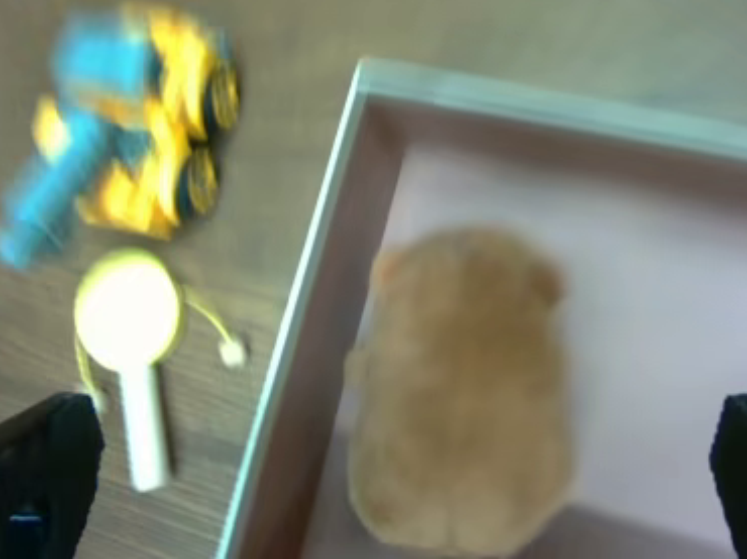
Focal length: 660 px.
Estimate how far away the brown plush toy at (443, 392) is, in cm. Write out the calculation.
Real size ~ 6.8 cm
Edge pixels: (360, 394), (566, 391)
Size in the image = sqrt((566 - 360)**2 + (394 - 391)**2) = 206 px
Distance from the camera = focal length * real size / size in the image = 660 * 6.8 / 206 = 21.8 cm
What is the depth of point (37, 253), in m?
0.244
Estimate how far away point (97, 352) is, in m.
0.307
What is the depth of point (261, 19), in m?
0.345
